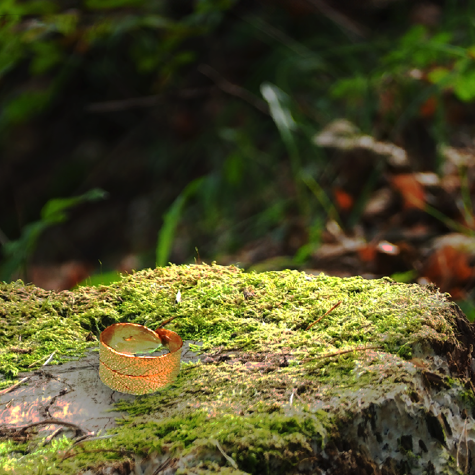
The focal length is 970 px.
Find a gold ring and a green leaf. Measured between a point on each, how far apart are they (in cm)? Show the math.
Gold ring: at (135, 365), depth ≈ 23.1 cm
Green leaf: at (172, 222), depth ≈ 38.4 cm
Difference across the image ≈ 5.4 cm
Depth difference = 38.4 - 23.1 = 15.3 cm
Straight-line distance = √(difference across the image² + depth difference²) = √(5.4² + 15.3²) = 16.2 cm
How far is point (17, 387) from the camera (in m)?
0.241
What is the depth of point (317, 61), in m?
0.519
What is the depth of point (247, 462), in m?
0.209
